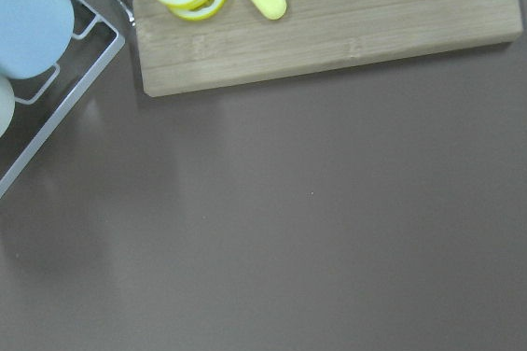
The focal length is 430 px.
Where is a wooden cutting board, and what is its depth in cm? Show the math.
Position in the image: (330, 30)
Edge pixels: (138, 43), (493, 43)
Apparent size = 493 - 138 = 355 px
Actual size ≈ 30.9 cm
Distance = focal length · actual size / apparent size = 430 · 30.9 / 355 = 37.4 cm
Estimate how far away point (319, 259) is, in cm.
38.9
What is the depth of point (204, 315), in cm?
39.2
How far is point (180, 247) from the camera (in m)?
0.393
